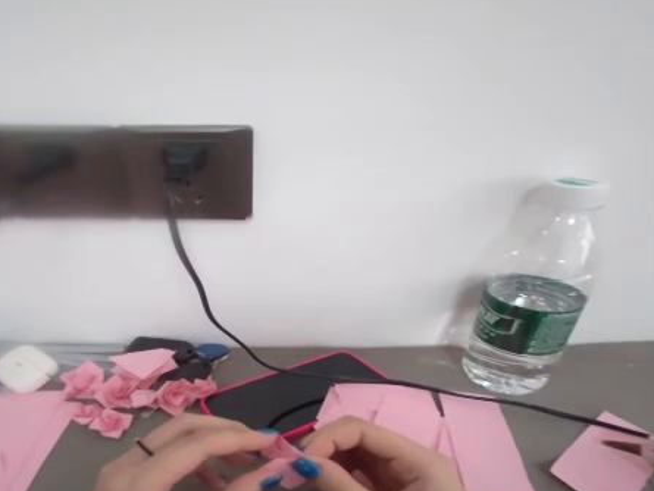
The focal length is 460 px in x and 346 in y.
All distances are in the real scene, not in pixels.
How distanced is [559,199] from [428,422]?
22.2 cm

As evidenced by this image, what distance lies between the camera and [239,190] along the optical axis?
0.31 metres

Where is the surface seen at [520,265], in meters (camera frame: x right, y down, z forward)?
(0.131, 0.019, 0.351)

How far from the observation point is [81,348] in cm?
39.2

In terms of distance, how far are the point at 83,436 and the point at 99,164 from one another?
0.842 ft

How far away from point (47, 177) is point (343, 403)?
0.987ft

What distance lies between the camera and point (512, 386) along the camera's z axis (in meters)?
0.41

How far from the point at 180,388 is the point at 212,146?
0.24 m

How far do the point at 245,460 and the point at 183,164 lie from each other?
0.23 metres

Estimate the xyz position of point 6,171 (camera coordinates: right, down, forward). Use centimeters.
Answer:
(-20.7, -6.4, 26.8)

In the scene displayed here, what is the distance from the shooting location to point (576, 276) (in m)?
0.34

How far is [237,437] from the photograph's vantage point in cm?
22.7

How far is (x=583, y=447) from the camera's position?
34.0cm

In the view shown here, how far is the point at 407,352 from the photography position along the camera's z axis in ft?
1.43

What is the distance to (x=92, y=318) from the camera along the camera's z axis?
1.233 ft

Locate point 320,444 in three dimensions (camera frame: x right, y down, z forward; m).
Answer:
(-0.004, 0.144, 0.246)

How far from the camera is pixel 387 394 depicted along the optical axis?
1.196ft
